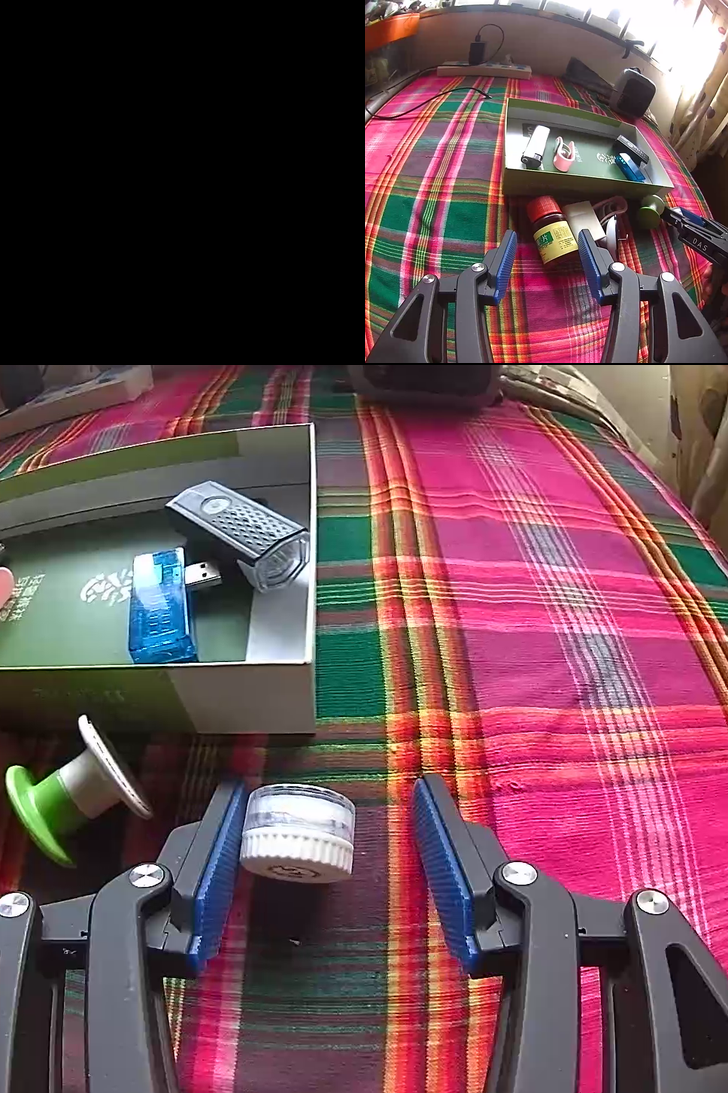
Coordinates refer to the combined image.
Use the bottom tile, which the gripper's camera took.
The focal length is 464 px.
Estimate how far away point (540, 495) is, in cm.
22.7
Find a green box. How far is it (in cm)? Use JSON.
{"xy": [90, 693], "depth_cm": 12.2}
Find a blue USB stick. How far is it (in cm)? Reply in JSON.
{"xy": [162, 610], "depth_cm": 15.3}
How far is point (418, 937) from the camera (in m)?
0.103
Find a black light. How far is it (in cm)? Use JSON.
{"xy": [244, 535], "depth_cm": 16.4}
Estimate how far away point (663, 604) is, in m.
0.173
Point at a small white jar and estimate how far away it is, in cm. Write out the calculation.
Position in the image: (298, 832)
Edge pixels: (243, 827), (354, 840)
Apparent size = sqrt((354 - 243)^2 + (840 - 827)^2) = 112 px
Physical size ≈ 2.6 cm
Distance = focal length * physical size / apparent size = 464 * 2.6 / 112 = 10.8 cm
